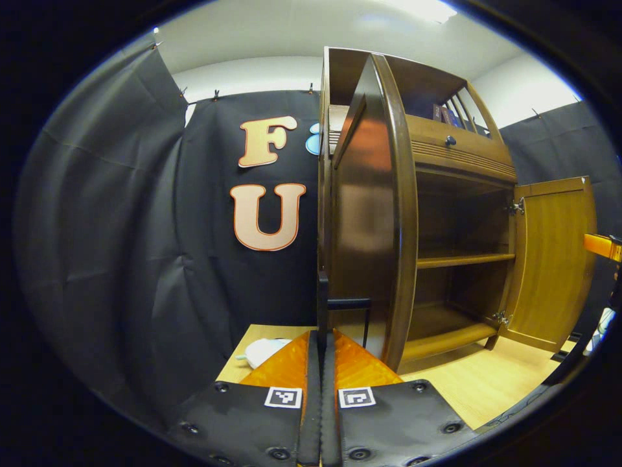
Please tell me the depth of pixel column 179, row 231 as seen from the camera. approximately 72.4cm
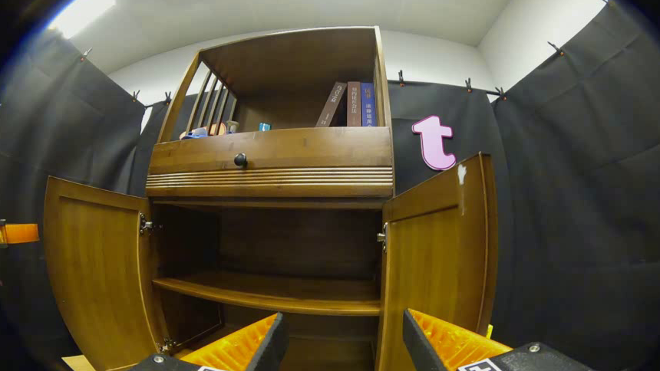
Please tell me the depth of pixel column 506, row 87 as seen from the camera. approximately 154.2cm
